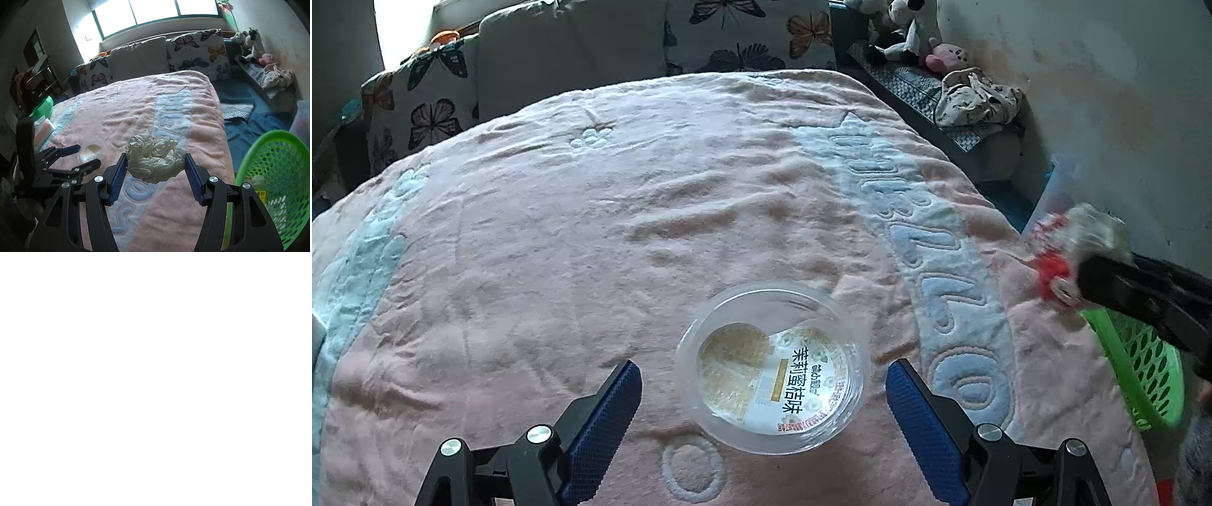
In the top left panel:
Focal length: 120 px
The breadth of the crumpled wrapper near [155, 158] is about 6 cm.
The depth of the crumpled wrapper near [155, 158] is 11 cm.
